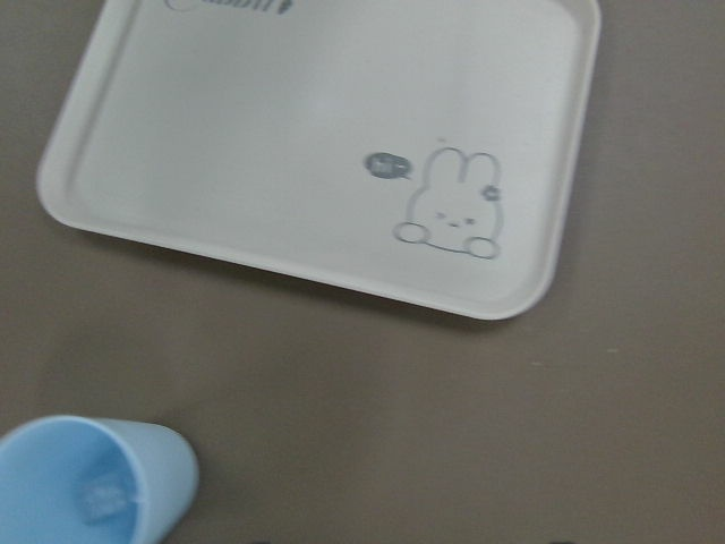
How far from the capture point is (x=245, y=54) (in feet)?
1.095

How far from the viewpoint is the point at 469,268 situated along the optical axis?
0.298 meters

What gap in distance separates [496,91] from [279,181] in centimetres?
14.3

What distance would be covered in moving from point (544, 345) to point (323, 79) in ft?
0.678

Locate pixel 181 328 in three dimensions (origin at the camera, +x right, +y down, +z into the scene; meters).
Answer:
(-0.105, 0.033, 0.302)

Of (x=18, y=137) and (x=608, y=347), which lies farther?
(x=18, y=137)

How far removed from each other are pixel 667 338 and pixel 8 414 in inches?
14.62

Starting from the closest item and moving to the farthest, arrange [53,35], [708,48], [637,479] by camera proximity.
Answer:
[637,479] → [708,48] → [53,35]

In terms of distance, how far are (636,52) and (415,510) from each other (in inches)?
11.75

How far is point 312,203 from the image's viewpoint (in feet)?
1.021

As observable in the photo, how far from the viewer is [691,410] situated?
10.94 inches

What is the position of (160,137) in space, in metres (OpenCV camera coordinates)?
(-0.126, -0.082, 0.325)

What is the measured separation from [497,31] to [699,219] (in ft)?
0.538

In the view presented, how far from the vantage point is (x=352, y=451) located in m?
0.283

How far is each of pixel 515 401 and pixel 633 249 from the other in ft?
0.359

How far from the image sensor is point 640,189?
0.303 m

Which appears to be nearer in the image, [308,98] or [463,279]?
[463,279]

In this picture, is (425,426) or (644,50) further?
(644,50)

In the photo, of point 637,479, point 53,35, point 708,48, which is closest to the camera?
point 637,479

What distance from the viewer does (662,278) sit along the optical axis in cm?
29.2

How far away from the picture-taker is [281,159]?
318 mm

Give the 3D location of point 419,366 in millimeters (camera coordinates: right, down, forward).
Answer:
(31, 53, 290)

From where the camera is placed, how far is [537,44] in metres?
0.324
